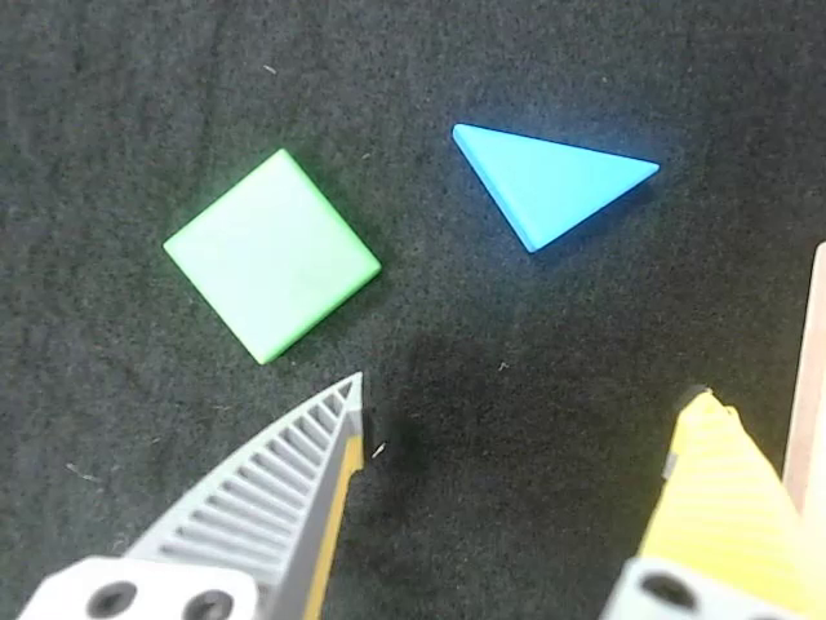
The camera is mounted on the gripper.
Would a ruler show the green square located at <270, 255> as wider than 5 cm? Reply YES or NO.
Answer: NO.
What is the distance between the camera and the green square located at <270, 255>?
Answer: Approximately 13.1 cm.
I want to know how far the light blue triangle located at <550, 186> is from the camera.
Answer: Approximately 13.3 cm.
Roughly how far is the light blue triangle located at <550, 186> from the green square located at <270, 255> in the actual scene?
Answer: Approximately 6.5 cm.
